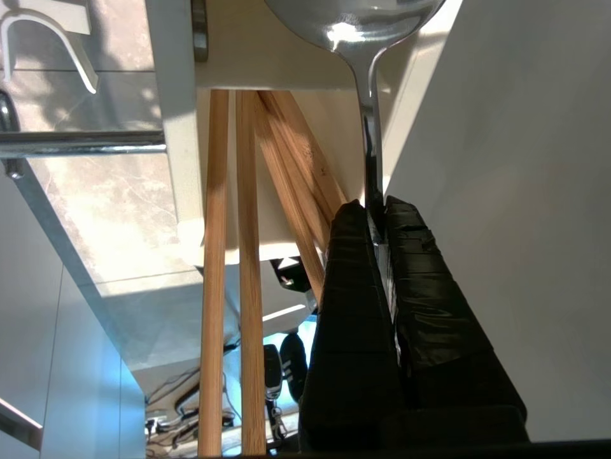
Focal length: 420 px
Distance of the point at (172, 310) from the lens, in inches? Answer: approximately 49.0 inches
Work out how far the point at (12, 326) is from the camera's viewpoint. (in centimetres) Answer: approximately 63.2 centimetres
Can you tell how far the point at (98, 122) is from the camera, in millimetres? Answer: approximately 689 millimetres
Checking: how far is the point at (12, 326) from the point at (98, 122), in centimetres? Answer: approximately 32.9 centimetres
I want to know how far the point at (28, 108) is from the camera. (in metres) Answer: approximately 0.649 metres
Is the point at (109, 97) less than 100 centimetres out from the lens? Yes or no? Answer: yes
